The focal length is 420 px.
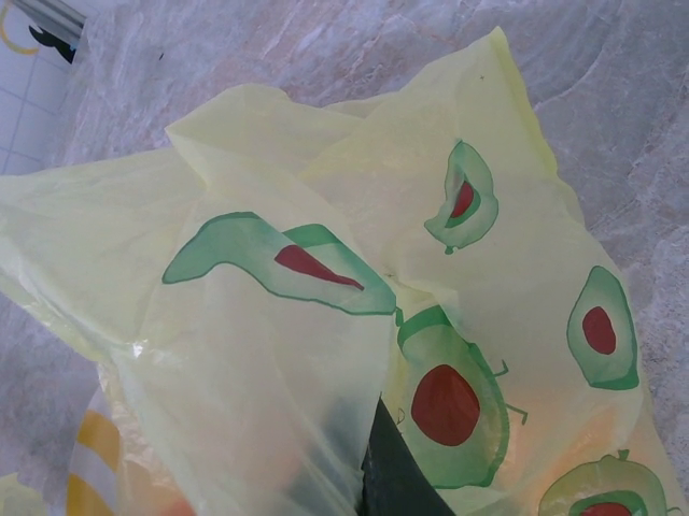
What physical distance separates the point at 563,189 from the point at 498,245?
5.8 cm

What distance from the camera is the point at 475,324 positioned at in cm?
22.6

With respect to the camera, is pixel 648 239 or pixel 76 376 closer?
pixel 648 239

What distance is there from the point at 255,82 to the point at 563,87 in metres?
0.284

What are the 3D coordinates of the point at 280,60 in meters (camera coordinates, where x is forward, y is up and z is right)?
(0.405, 0.191, -0.066)

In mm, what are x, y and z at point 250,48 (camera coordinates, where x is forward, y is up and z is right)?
(433, 217, -102)

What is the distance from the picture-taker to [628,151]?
0.770 ft

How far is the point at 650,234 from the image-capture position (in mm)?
221

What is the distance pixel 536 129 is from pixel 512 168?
0.100 feet

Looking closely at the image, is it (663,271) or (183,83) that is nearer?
(663,271)

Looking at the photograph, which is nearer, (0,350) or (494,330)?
(494,330)

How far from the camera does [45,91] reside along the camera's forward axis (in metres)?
0.696

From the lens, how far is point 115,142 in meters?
0.538

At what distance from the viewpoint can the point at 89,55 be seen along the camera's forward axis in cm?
63.7

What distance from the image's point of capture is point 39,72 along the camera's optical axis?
686mm

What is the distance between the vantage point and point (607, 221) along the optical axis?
233 millimetres

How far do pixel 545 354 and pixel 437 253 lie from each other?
7.6 cm
